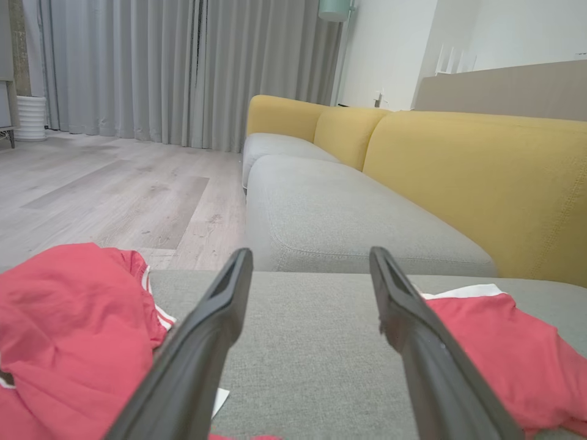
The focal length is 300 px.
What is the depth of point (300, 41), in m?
3.178
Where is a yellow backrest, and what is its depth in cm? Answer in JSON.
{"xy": [543, 185], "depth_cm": 66.7}
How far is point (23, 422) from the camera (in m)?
0.150
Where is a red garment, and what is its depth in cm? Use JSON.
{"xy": [554, 392], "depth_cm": 22.1}
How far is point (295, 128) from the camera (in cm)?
266.8
